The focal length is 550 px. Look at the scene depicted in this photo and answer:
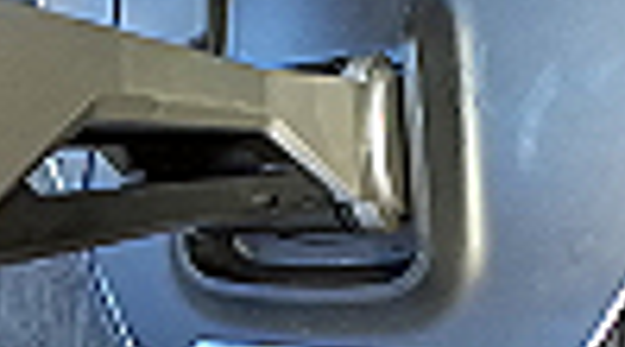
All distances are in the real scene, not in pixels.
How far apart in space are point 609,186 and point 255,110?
25.0cm

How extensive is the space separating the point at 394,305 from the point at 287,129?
191 millimetres

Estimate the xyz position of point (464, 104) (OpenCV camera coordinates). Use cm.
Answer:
(11.1, -5.1, 41.1)

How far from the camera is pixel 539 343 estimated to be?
0.387 metres

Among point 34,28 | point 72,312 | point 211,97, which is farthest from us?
point 72,312

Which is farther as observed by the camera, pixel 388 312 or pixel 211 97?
pixel 388 312

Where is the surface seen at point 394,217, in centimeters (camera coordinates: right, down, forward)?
(5.9, 3.2, 39.9)

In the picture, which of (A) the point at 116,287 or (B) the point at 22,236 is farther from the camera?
(A) the point at 116,287

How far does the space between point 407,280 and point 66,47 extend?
29.9 centimetres

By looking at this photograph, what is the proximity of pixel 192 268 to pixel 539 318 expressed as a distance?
28.0 cm

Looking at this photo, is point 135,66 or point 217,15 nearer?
point 135,66

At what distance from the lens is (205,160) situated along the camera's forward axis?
0.316 meters

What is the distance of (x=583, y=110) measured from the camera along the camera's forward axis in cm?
38.3

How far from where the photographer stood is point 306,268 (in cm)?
47.2

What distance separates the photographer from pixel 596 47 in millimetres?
382

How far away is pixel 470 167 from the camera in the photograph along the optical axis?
40.6cm

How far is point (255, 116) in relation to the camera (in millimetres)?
277

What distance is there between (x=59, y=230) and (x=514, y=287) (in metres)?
0.315

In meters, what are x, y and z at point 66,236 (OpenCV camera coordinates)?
(-0.084, 0.021, 0.184)

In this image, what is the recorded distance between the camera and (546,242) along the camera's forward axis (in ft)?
1.269

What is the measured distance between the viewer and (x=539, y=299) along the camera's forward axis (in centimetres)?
38.7

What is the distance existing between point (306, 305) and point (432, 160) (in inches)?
6.08

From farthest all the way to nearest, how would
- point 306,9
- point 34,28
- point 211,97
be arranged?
point 306,9
point 211,97
point 34,28
